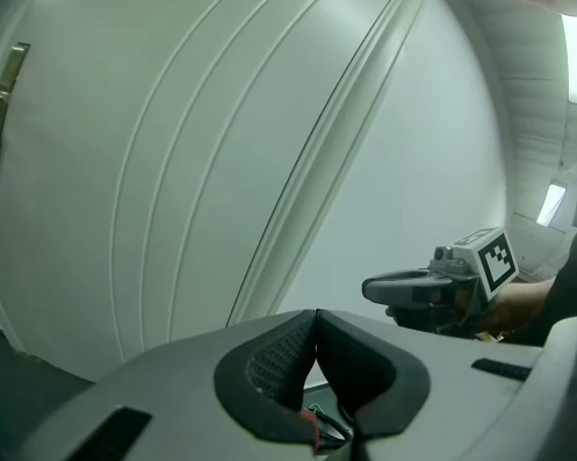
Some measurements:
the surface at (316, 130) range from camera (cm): 35
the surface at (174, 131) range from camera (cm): 29
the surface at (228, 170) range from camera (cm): 34
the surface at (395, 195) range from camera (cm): 48
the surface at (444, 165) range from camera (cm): 52
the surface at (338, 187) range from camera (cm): 41
